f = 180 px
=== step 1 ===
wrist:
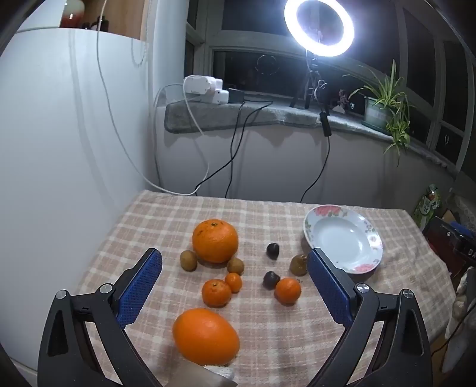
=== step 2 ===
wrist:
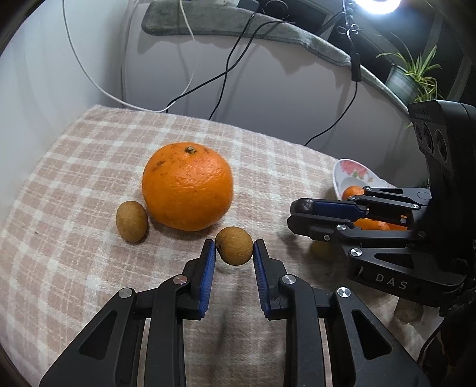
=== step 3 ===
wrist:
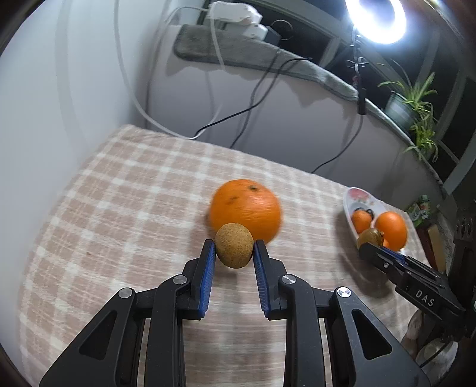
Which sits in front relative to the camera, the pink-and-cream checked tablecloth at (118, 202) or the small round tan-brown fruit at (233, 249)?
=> the small round tan-brown fruit
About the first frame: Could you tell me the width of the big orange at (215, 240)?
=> 7.1cm
